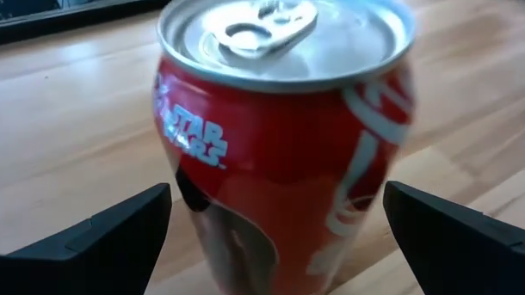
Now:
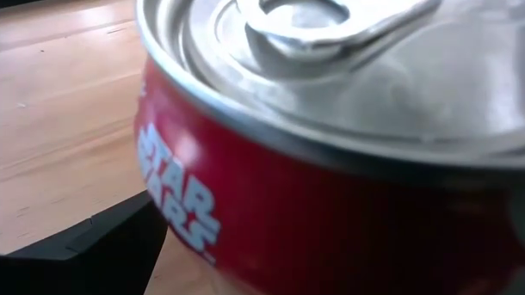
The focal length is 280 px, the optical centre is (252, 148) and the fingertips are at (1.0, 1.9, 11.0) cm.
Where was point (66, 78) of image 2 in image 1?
[71, 97]
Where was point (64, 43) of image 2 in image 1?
[65, 70]
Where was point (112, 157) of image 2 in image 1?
[115, 157]
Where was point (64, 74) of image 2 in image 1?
[68, 94]
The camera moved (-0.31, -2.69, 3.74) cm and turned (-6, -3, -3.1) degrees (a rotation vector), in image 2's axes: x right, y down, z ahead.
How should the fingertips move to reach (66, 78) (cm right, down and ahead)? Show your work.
In image 1: (71, 97)
Lens distortion: small
Without the rotation = (71, 97) rotated by (6, 3, 3.1) degrees = (90, 59)
Disparity in x = 90 - 66 = 24 px
Pixels from centre = 90 - 252 = -162 px
Depth = (focal length · move right - pixels from centre · move ahead) / disparity = (280 · (-0.31) - (-162) · 3.74) / 24 = (-86.8 - (-605.88)) / 24 = 519.08 / 24 = 21.6 cm
Right of the camera ≈ -14.5 cm
Down from the camera ≈ -5.5 cm
Offset = (right, down, depth) - fingertips = (-14.5, -5.5, 21.6) - (1.0, 1.9, 11.0) = (-15.5, -7.4, 10.6) cm
Would the fingertips close on that exact spot? no
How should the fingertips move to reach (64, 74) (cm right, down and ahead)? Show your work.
In image 1: (68, 94)
Lens distortion: small
Without the rotation = (68, 94) rotated by (6, 3, 3.1) degrees = (88, 56)
Disparity in x = 88 - 64 = 24 px
Pixels from centre = 88 - 252 = -164 px
Depth = (focal length · move right - pixels from centre · move ahead) / disparity = (280 · (-0.31) - (-164) · 3.74) / 24 = (-86.8 - (-613.36)) / 24 = 526.56 / 24 = 21.9 cm
Right of the camera ≈ -14.9 cm
Down from the camera ≈ -5.9 cm
Offset = (right, down, depth) - fingertips = (-14.9, -5.9, 21.9) - (1.0, 1.9, 11.0) = (-15.9, -7.8, 10.9) cm
Would the fingertips close on that exact spot? no
